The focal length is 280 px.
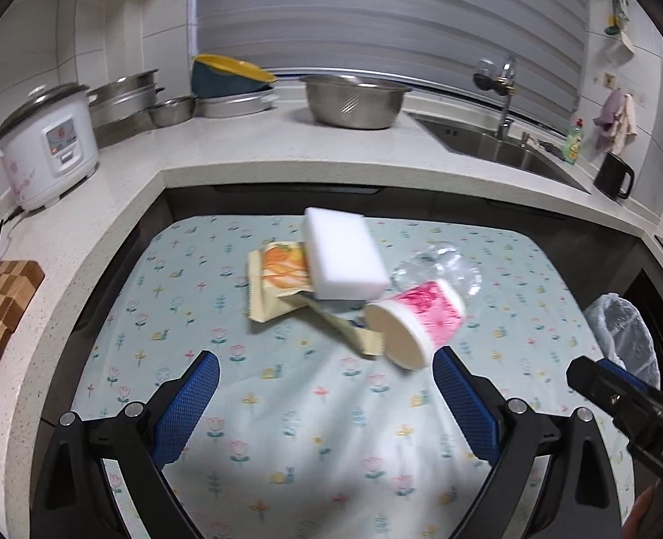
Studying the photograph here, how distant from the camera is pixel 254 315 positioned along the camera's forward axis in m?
0.245

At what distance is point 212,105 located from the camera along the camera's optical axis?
24.44 inches

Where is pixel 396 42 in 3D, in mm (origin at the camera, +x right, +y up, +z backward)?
(234, 793, -701)

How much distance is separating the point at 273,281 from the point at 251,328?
0.178 feet

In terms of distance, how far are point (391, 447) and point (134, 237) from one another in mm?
424

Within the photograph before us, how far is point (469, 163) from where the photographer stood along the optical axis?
479 mm

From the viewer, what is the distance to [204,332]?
0.263 m

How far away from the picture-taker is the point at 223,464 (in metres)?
0.169

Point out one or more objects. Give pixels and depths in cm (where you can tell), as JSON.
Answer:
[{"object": "orange snack wrapper", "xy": [278, 276], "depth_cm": 27.6}, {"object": "beige wrapper strip", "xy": [350, 334], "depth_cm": 24.8}, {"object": "black mug", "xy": [614, 178]}, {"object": "rice cooker", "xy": [50, 146]}, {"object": "clear bag", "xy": [622, 334]}, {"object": "pink-and-white paper cup", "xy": [417, 330], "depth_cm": 21.6}]

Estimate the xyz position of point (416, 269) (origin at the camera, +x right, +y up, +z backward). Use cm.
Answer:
(10.1, 0.0, -31.4)

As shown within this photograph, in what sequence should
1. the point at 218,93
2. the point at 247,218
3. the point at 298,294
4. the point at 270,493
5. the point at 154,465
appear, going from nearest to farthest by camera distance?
1. the point at 154,465
2. the point at 270,493
3. the point at 298,294
4. the point at 247,218
5. the point at 218,93

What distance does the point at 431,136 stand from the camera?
589 millimetres

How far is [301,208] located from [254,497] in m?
0.424

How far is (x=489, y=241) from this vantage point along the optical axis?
0.399 m

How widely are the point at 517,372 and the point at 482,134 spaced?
0.910 meters

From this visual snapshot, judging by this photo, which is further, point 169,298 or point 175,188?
point 175,188

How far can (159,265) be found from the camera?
33.2 cm

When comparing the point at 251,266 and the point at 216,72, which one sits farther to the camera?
the point at 216,72
